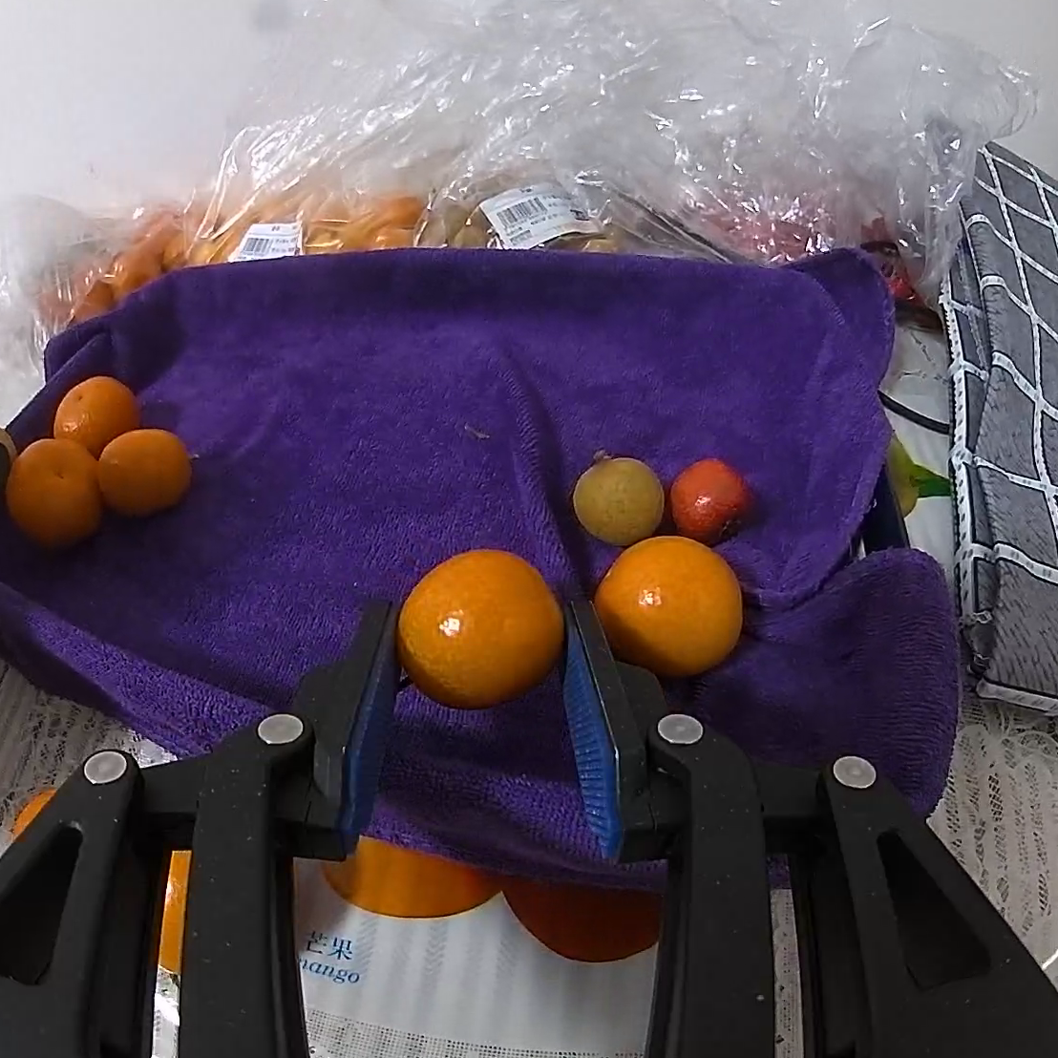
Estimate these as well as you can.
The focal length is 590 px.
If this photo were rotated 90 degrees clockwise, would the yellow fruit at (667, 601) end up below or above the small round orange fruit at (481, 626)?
Below.
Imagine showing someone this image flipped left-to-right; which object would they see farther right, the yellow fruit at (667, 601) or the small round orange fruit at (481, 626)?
The small round orange fruit.
